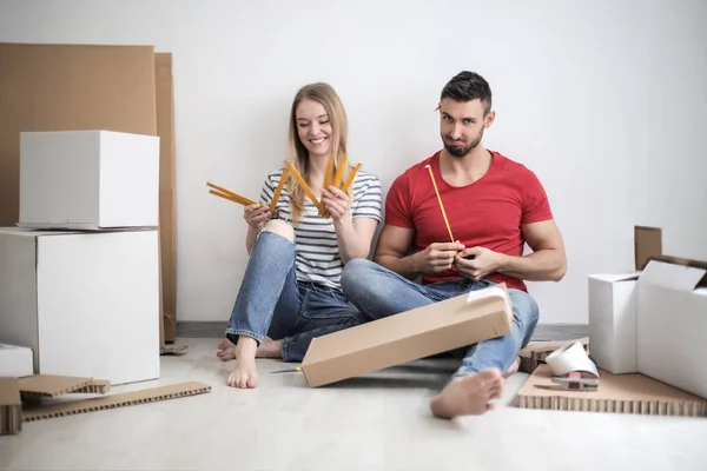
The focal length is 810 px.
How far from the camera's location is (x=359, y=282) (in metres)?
2.27

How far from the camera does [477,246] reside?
2439 millimetres

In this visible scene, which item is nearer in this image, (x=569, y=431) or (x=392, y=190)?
(x=569, y=431)

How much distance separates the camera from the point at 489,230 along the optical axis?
246 cm

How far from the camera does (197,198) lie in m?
2.80

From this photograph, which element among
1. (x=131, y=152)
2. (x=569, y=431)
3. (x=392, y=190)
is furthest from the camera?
(x=392, y=190)

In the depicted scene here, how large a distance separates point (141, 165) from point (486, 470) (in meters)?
1.22

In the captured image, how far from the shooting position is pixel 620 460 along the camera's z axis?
152 centimetres

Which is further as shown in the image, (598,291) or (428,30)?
(428,30)

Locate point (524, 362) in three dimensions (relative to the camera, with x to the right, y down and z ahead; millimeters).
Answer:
(481, 355, 2260)

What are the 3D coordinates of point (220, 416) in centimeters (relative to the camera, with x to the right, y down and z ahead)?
(-30, 41, 184)

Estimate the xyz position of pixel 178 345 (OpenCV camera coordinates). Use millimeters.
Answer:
(-588, 370, 2709)

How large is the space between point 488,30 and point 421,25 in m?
0.22

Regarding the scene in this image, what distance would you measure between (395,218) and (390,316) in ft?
1.51

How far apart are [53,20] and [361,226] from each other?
50.9 inches

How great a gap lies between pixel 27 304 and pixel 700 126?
7.00ft

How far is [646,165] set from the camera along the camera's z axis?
8.82 ft

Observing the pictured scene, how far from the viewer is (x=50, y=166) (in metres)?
2.13

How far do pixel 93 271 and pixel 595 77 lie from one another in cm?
171

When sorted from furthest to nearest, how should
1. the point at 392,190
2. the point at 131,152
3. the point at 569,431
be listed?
the point at 392,190
the point at 131,152
the point at 569,431

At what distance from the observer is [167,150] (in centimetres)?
274

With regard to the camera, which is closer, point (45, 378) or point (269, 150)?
point (45, 378)

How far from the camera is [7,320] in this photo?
2102 millimetres
